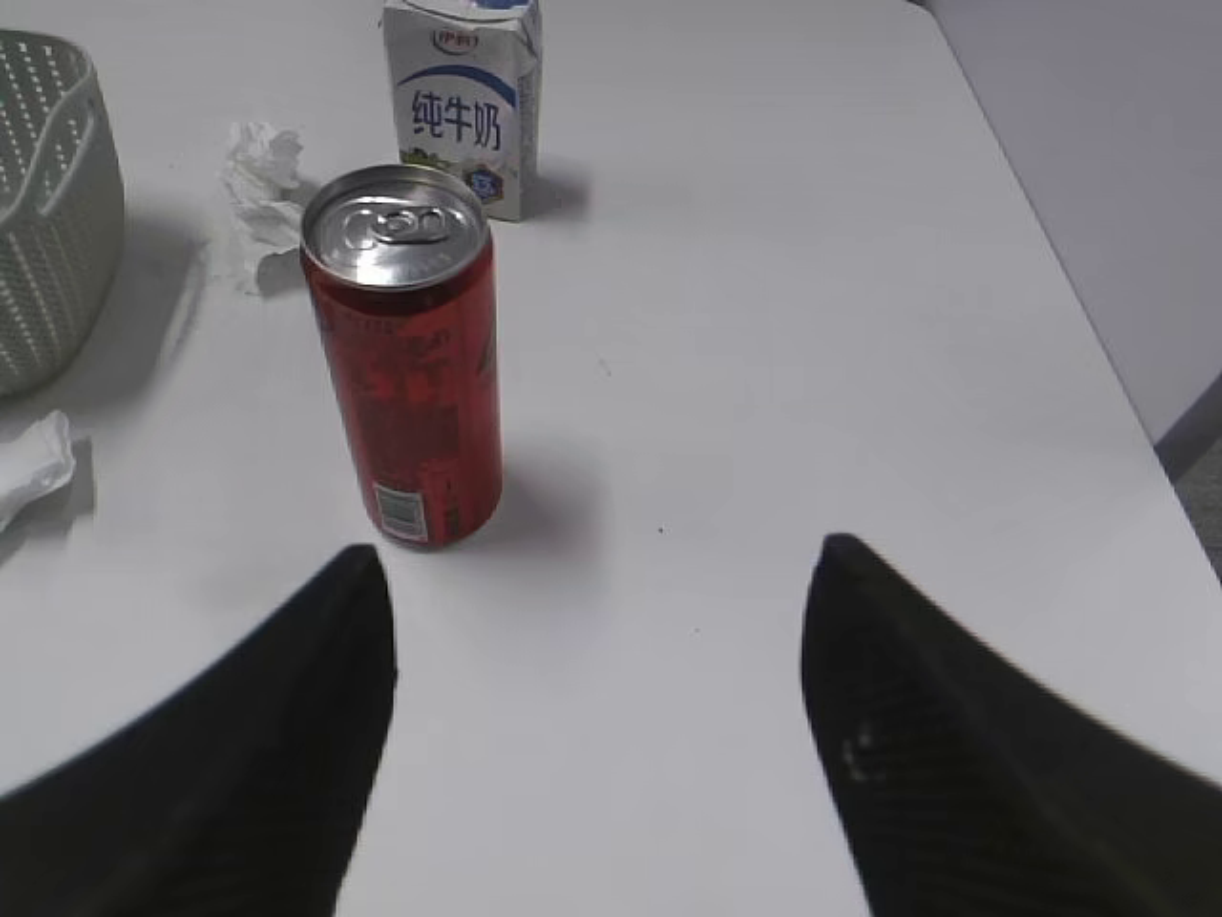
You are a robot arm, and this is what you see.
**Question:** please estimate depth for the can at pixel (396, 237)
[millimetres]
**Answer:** 256 millimetres.

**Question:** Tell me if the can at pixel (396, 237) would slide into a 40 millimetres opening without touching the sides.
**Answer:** no

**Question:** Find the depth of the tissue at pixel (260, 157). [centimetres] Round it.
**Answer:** I'd estimate 45 centimetres.

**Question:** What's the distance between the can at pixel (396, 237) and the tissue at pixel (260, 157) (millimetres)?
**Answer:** Roughly 234 millimetres in a straight line.

